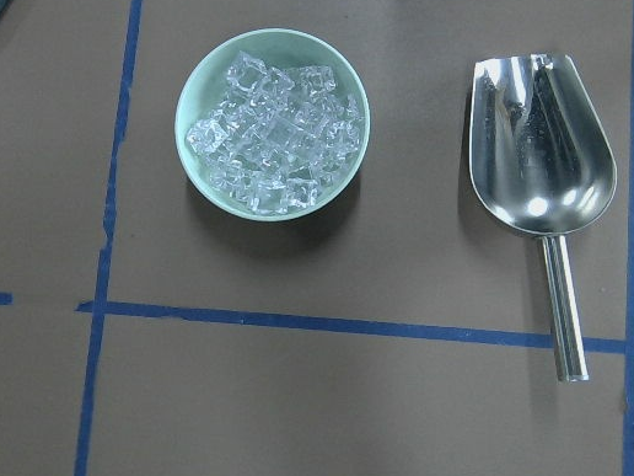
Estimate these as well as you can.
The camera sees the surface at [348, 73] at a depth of 39cm.
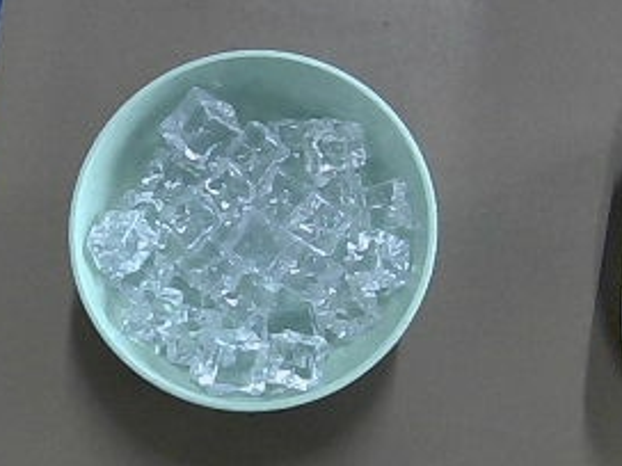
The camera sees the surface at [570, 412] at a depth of 44cm.
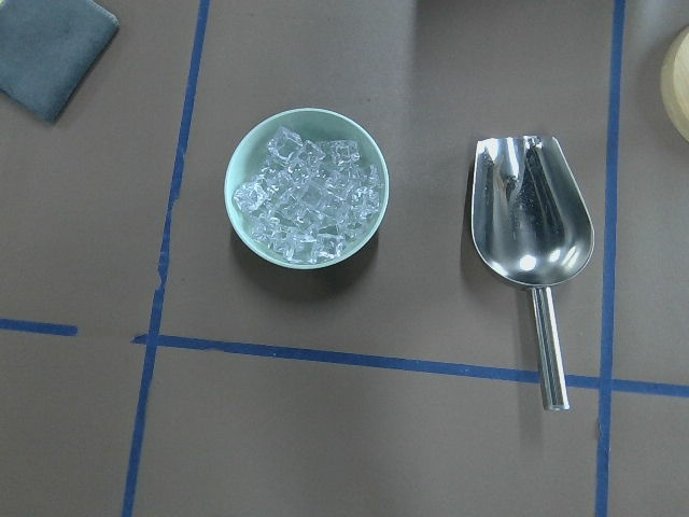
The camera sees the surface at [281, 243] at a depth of 42cm.
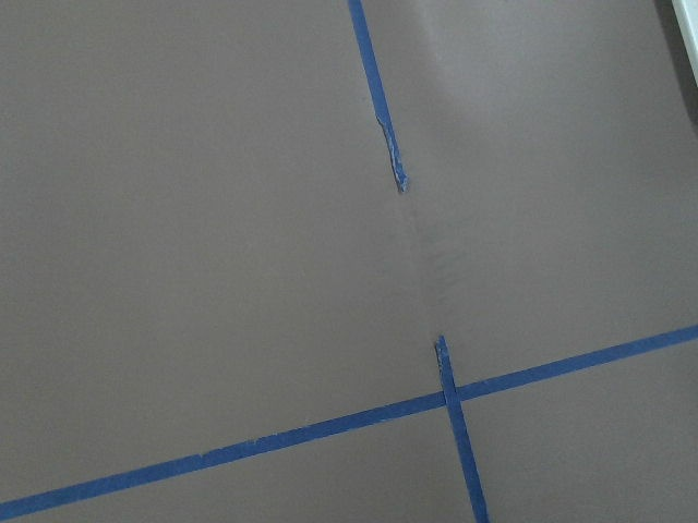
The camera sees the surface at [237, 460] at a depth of 32cm.
